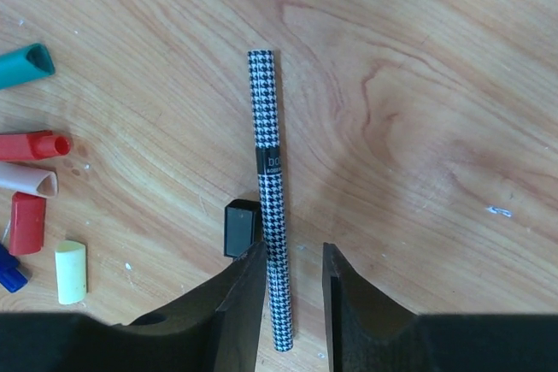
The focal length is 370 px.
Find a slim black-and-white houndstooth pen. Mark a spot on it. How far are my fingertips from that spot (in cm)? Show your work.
Where the fingertips would meet: at (293, 251), depth ≈ 14.9 cm
Slim black-and-white houndstooth pen: at (262, 80), depth ≈ 13.4 cm
Forward = object depth - fingertip depth = 13.4 - 14.9 = -1.5 cm
Right of the fingertips ≈ -1.1 cm
Down from the fingertips ≈ -6.4 cm
Distance = √(forward² + right² + down²) = √((-1.5)² + (-1.1)² + (-6.4)²) = 6.7 cm
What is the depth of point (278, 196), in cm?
14.7
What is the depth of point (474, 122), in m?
0.132
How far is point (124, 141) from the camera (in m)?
0.160
